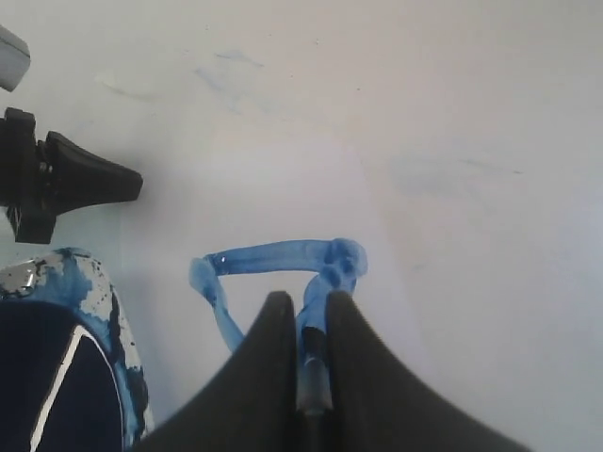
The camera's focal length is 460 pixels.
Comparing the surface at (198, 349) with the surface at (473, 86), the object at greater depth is the surface at (473, 86).
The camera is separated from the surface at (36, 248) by 15.2 inches.
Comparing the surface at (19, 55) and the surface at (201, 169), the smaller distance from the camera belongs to the surface at (19, 55).
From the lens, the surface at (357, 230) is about 14.9 inches away.
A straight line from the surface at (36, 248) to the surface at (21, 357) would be 3.6 inches long.
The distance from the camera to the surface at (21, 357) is 13.3 inches.
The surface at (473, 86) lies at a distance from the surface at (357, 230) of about 7.5 inches.
